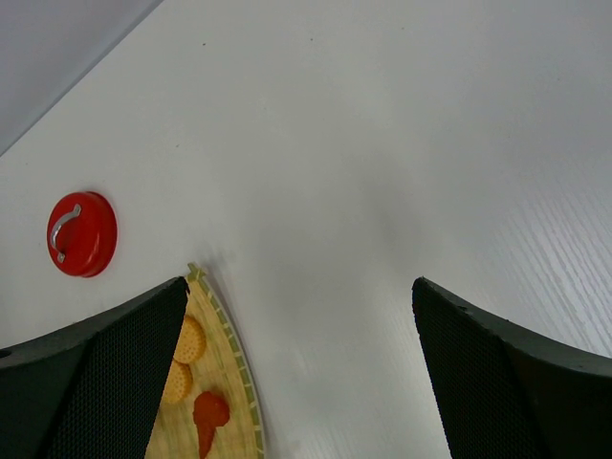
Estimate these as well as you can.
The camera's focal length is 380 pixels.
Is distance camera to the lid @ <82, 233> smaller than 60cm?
Yes.
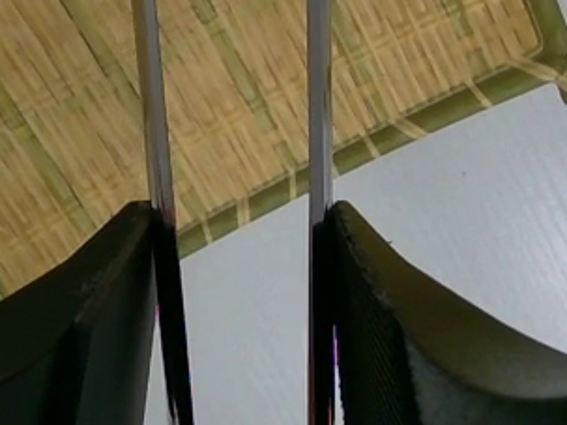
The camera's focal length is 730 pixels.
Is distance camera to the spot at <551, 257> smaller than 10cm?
No.
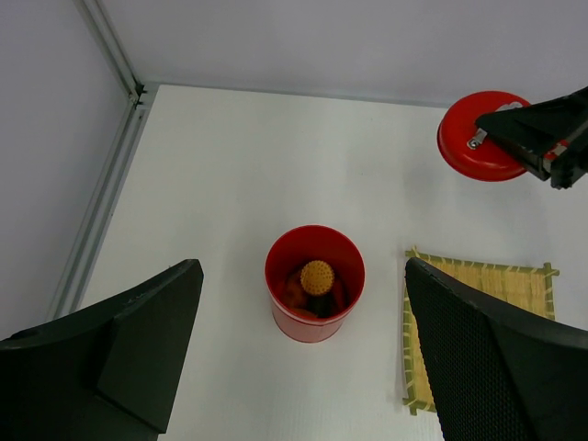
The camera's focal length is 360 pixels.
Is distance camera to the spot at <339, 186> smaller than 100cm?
Yes.
